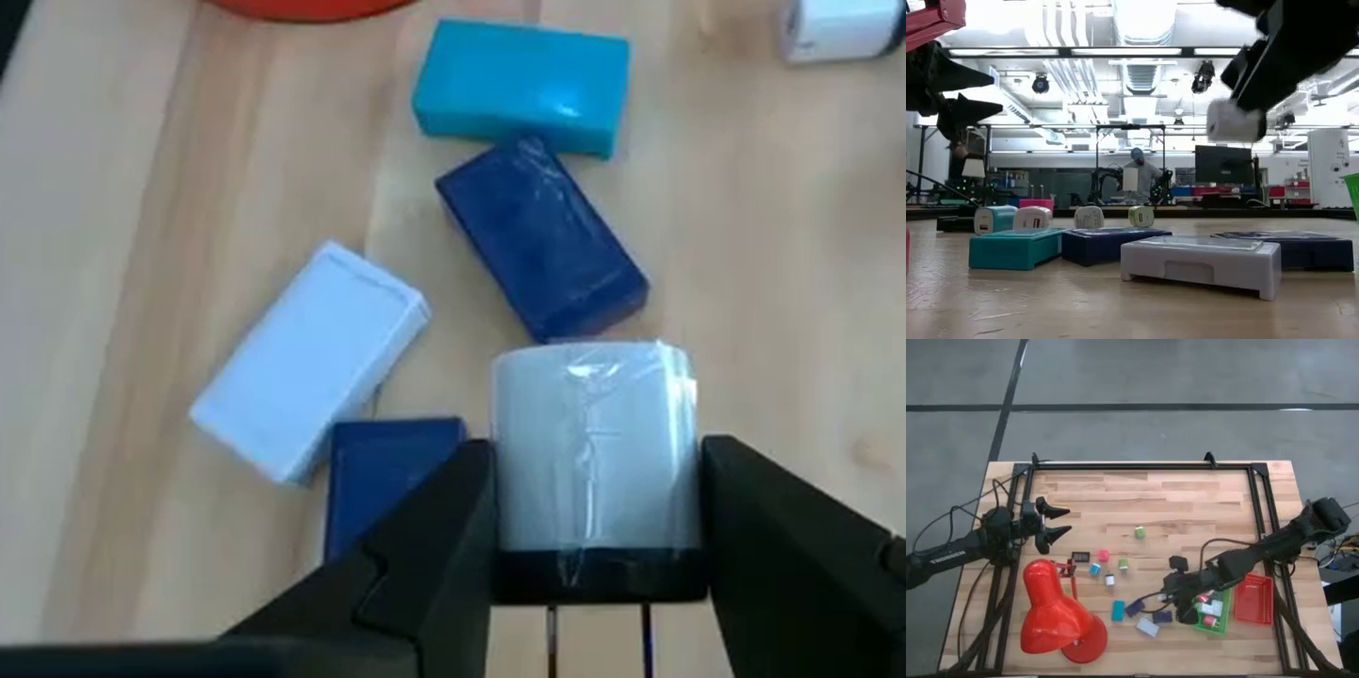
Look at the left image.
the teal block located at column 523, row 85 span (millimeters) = 64
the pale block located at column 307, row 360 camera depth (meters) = 0.21
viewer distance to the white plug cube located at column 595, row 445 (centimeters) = 10
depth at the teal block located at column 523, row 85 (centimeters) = 24
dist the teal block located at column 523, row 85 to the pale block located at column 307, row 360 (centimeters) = 10
